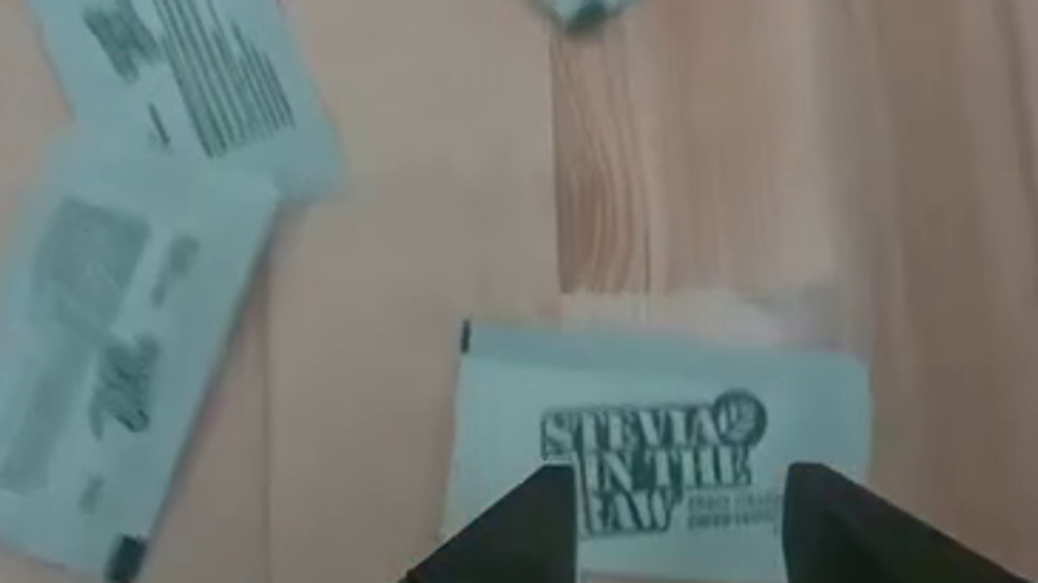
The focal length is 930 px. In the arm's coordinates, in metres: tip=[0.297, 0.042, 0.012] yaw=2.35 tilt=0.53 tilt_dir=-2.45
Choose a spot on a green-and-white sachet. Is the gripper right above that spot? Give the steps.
Green-and-white sachet: at (44, 476)
Where the gripper would land: (656, 501)
Gap right in the picture ≈ -0.090 m
Gap up in the picture ≈ 0.003 m
Picture right, in the arm's axes = (cos(yaw), sin(yaw)) = (cos(2.35), sin(2.35)) = (-0.703, 0.711)
Picture up, in the arm's axes = (-sin(yaw), cos(yaw)) = (-0.711, -0.703)
Move = gap right · picture right + gap up · picture up = -0.090 · (-0.703, 0.711) + 0.003 · (-0.711, -0.703) = (0.061, -0.066) m
Goal = tip + move = (0.297, 0.042) + (0.061, -0.066) = (0.358, -0.024) m
Distance to move = √(0.061² + (-0.066)²) = 0.090 m
Lined up (within 0.02 m)? 0.090 ≥ 0.02, so no
